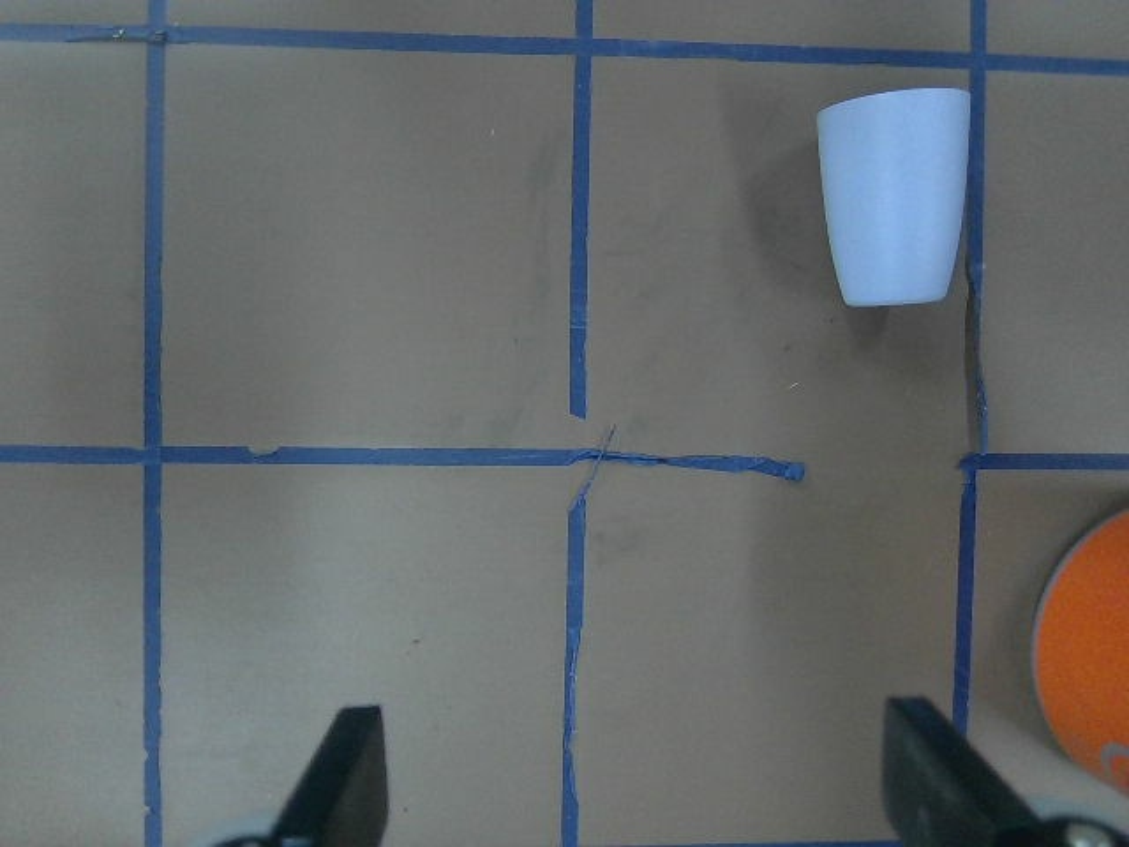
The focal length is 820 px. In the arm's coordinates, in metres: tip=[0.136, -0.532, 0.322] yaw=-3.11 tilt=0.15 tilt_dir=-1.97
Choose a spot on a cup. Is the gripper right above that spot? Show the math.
Cup: at (895, 145)
Where the gripper would land: (560, 541)
Gap right in the picture ~ 0.172 m
Gap up in the picture ~ 0.207 m
Picture right, in the arm's axes = (cos(yaw), sin(yaw)) = (cos(-3.11), sin(-3.11)) = (-1.000, -0.032)
Picture up, in the arm's axes = (-sin(yaw), cos(yaw)) = (0.032, -1.000)
Move = gap right * picture right + gap up * picture up = 0.172 * (-1.000, -0.032) + 0.207 * (0.032, -1.000) = (-0.165, -0.213) m
Goal = tip + move = (0.136, -0.532) + (-0.165, -0.213) = (-0.029, -0.745) m
Length of the move = sqrt((-0.165)**2 + (-0.213)**2) = 0.269 m
Lined up (within 0.02 m)? 0.269 >= 0.02, so no
